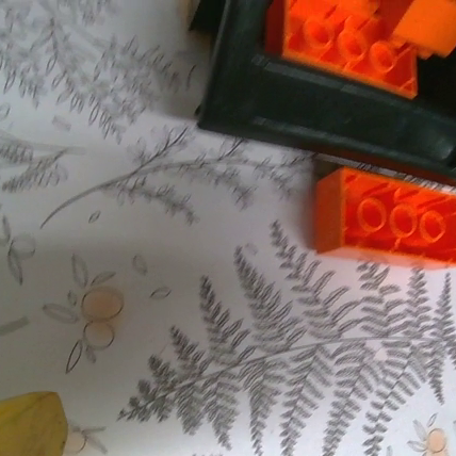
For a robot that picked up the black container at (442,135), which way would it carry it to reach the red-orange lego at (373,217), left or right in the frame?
left
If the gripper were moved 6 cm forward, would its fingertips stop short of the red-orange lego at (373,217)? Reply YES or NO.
YES
